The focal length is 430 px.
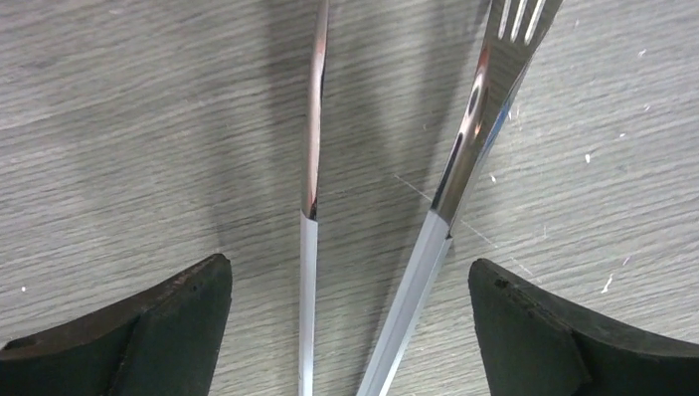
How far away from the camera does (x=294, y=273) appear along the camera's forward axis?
16.1 cm

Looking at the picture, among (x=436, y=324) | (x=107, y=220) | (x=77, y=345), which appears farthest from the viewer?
(x=436, y=324)

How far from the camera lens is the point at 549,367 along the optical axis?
0.280 ft

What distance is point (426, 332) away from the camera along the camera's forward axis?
17.4 centimetres

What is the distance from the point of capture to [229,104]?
0.138m

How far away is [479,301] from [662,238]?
0.090 metres

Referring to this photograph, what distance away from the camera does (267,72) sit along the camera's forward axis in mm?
136

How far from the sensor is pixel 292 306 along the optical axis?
0.166 meters

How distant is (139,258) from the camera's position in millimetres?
154

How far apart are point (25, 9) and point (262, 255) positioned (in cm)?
10.2

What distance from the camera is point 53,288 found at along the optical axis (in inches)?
6.15

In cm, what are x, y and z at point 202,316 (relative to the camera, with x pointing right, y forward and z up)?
(-4.2, 12.1, -3.4)

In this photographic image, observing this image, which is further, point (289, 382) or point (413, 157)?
point (289, 382)

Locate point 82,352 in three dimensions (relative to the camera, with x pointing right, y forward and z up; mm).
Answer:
(-44, 70, -25)

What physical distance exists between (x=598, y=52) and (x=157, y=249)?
164mm

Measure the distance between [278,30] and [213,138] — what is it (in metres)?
0.040

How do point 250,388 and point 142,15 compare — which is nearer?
point 142,15

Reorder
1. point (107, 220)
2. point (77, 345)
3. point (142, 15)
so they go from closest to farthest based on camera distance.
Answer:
point (77, 345)
point (142, 15)
point (107, 220)

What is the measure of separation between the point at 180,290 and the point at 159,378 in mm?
23

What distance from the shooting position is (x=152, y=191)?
0.146m

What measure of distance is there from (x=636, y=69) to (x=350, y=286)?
0.408 feet

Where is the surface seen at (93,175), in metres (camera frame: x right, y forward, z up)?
(-0.085, 0.143, 0.007)

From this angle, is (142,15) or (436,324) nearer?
(142,15)
